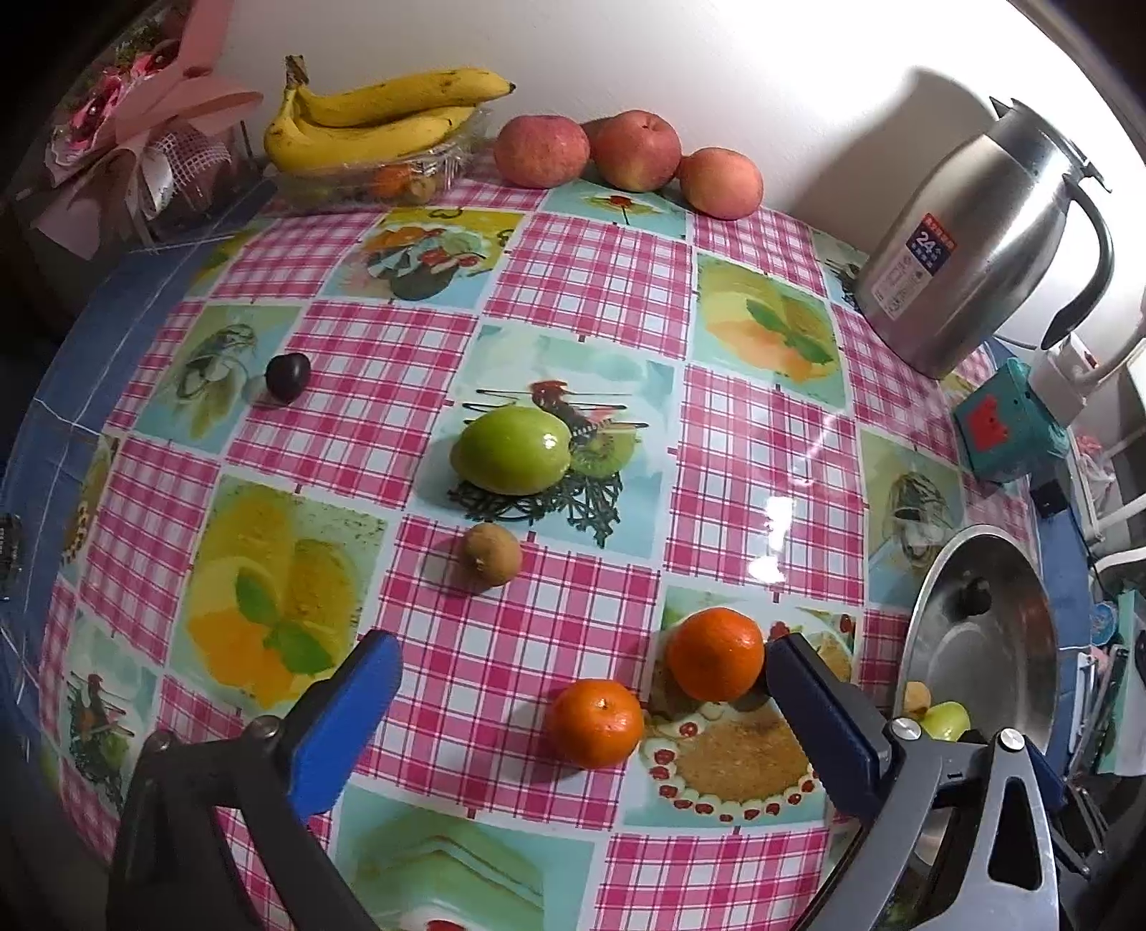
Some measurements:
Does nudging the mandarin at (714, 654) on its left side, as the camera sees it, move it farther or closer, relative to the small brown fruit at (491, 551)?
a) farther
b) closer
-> a
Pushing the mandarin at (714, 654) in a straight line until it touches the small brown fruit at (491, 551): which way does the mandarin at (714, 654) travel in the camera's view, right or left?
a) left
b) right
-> a
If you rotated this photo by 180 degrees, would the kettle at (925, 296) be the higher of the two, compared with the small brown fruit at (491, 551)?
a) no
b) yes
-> a
